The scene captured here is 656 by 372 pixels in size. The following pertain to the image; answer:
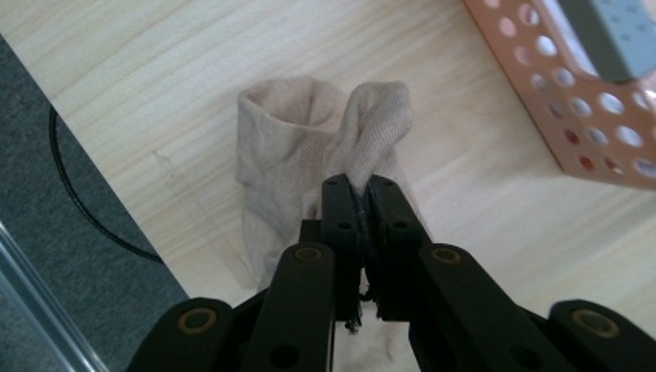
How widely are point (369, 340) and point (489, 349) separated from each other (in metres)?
0.158

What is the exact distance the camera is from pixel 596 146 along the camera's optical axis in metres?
0.147

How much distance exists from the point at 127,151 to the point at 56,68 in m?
0.053

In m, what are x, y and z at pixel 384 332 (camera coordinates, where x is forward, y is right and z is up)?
(0.193, 0.032, -0.084)

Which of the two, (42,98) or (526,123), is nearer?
(526,123)

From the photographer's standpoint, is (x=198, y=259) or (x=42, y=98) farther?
(x=42, y=98)

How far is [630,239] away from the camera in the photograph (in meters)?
0.192

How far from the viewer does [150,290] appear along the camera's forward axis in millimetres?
809

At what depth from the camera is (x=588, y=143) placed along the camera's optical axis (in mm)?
151

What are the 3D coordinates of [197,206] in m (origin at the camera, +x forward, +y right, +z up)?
(0.180, -0.070, -0.011)

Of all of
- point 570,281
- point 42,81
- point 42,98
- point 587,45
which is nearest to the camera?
point 587,45

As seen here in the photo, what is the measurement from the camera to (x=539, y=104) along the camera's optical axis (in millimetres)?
166

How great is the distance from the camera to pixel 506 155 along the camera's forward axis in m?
0.183

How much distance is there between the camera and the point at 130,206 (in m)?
0.178

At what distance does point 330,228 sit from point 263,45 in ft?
0.409

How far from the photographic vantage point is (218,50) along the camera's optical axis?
170mm

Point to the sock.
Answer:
[287,146]

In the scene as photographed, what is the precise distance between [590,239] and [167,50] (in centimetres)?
25.3
